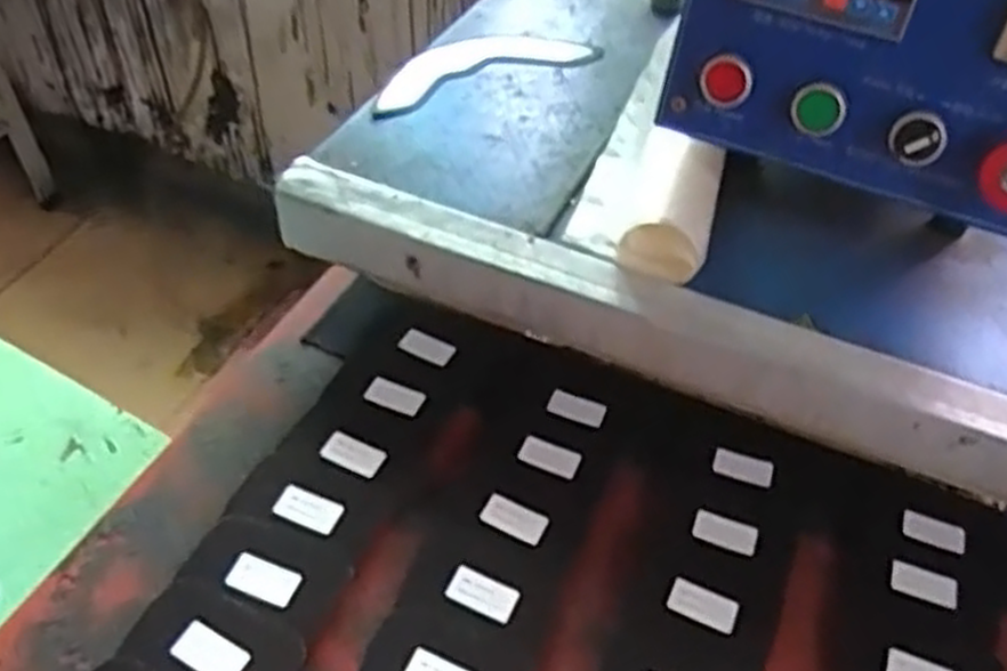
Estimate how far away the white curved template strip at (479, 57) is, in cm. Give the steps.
Endpoints: (371, 112), (599, 50)
Real size ≈ 19.1 cm
Apparent size = √((599 − 371)² + (112 − 50)²) = 236 px
Focal length ≈ 900 px
Distance = focal length × real size ÷ apparent size = 900 × 19.1 ÷ 236 = 72.8 cm
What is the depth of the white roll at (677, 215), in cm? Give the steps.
Endpoints: (690, 137), (653, 279)
Real size ≈ 9.5 cm
Apparent size = √((690 − 653)² + (279 − 137)²) = 147 px
Distance = focal length × real size ÷ apparent size = 900 × 9.5 ÷ 147 = 58.2 cm
